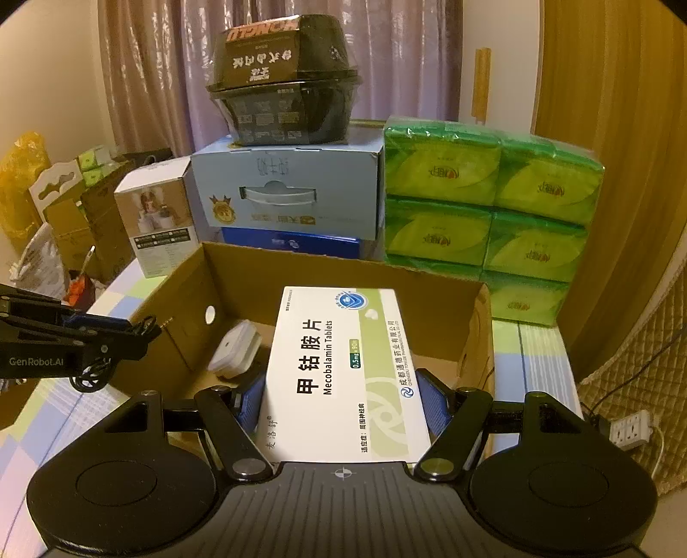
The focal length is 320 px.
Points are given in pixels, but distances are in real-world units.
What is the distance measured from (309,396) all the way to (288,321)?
0.033m

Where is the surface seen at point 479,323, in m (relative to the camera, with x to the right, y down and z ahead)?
(0.128, 0.024, 0.273)

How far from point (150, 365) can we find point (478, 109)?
97.7 cm

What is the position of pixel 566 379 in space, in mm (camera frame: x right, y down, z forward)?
(305, 111, 341)

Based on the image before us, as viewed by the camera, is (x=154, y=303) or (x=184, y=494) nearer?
(x=184, y=494)

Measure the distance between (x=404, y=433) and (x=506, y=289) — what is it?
1.213 ft

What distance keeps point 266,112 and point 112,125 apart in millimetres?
1720

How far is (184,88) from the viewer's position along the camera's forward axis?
115.5 centimetres

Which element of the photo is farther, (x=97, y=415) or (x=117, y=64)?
(x=117, y=64)

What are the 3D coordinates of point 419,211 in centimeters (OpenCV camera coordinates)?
(9.7, -10.1, 36.7)

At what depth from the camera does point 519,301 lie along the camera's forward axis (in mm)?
395

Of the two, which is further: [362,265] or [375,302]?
[362,265]

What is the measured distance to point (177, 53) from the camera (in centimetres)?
102.1

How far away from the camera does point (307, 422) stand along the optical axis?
9.1 cm

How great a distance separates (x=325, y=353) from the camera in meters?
0.110

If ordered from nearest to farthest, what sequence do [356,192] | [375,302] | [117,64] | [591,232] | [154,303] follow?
[375,302] < [154,303] < [356,192] < [591,232] < [117,64]

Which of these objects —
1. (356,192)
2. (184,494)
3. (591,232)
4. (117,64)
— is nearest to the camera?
(184,494)

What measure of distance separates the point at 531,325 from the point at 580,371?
60.1 centimetres

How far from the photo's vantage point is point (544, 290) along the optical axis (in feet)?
1.218

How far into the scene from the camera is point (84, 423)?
1.008ft

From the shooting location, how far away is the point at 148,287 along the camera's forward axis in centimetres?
51.3

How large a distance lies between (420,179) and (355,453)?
32.7cm

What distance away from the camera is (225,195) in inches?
17.11
